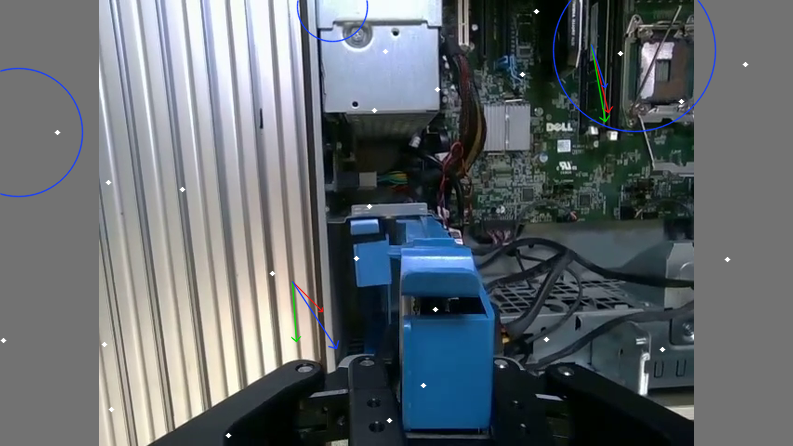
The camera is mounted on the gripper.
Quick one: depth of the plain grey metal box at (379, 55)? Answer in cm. 19.5 centimeters
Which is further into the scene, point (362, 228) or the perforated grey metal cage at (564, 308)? the perforated grey metal cage at (564, 308)
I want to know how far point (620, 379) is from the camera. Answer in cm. 25.6 centimeters
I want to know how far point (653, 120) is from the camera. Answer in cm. 34.4 centimeters
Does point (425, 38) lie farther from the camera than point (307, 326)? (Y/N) N
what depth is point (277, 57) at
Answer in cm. 34.7 centimeters
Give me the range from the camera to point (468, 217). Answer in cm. 35.4 centimeters
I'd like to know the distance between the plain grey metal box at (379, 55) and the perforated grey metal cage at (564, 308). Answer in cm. 23.9 centimeters
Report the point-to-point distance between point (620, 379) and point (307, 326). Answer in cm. 27.6 centimeters
